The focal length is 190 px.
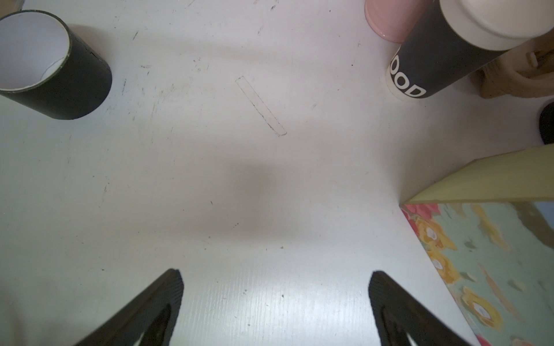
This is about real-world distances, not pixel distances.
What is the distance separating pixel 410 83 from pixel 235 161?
21.9 cm

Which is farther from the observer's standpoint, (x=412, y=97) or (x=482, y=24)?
(x=412, y=97)

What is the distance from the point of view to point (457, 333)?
0.204 m

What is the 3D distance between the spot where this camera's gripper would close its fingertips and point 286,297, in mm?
128

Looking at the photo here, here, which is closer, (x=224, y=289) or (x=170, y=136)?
(x=224, y=289)

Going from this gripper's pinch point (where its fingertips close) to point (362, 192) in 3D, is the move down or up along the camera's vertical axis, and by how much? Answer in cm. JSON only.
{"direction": "up", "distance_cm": 2.9}

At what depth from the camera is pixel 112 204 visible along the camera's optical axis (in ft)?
0.681

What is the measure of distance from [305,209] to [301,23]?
0.235m

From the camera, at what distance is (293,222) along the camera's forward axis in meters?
0.215

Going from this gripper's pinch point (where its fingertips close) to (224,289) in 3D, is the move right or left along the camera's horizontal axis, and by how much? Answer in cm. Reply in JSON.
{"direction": "left", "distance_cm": 5.2}

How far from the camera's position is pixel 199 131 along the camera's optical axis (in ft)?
0.749

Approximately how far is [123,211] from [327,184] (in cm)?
22.6

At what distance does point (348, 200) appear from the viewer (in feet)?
0.732

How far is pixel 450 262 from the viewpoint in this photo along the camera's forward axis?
7.34 inches

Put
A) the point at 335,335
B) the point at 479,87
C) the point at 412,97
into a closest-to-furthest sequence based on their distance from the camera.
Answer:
the point at 335,335 < the point at 412,97 < the point at 479,87

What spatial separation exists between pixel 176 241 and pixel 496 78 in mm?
390

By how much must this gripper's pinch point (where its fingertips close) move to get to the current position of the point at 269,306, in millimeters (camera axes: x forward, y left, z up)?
(104, 7, -77)

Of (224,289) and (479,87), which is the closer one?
(224,289)

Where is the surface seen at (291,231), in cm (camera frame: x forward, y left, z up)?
(21.3, -1.7, -6.1)

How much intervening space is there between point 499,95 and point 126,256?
0.457m

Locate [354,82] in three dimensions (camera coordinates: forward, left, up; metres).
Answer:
(0.252, -0.102, 0.111)

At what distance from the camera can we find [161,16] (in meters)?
0.254

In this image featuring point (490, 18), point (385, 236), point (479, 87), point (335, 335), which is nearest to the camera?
point (490, 18)

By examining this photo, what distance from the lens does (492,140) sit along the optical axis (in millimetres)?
247

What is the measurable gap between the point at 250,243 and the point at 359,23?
1.018 ft

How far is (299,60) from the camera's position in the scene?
0.254m

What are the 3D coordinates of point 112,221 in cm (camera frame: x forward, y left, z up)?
(20.4, 17.4, -4.8)
